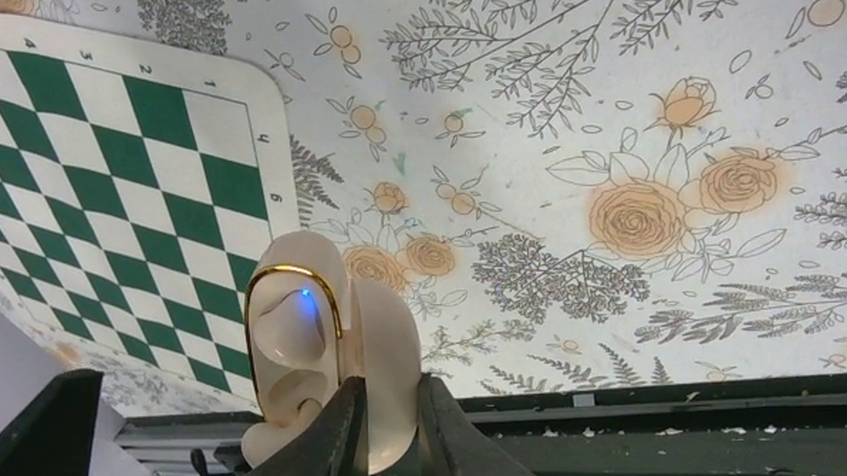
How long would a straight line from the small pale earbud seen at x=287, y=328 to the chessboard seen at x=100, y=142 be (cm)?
28.4 cm
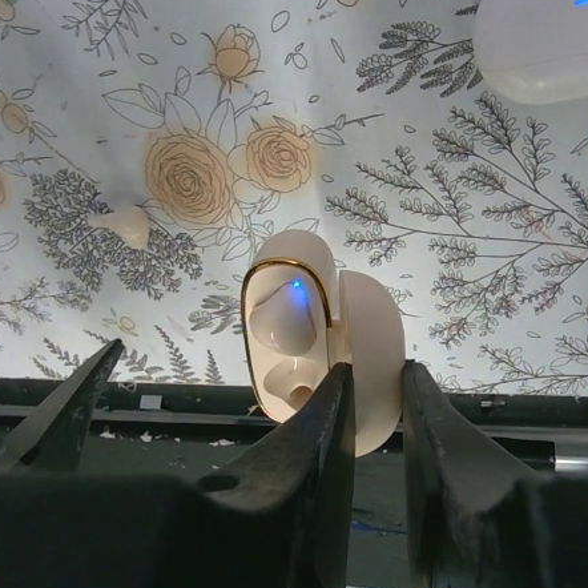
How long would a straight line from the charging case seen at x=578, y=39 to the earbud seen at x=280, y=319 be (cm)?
11.3 cm
